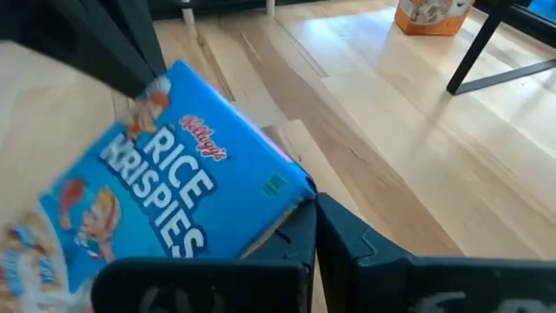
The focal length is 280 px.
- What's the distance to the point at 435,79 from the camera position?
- 29.8 cm
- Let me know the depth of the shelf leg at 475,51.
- 25.4 cm
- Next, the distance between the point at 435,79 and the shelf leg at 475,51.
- 4.8 cm
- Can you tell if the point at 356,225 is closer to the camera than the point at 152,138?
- Yes
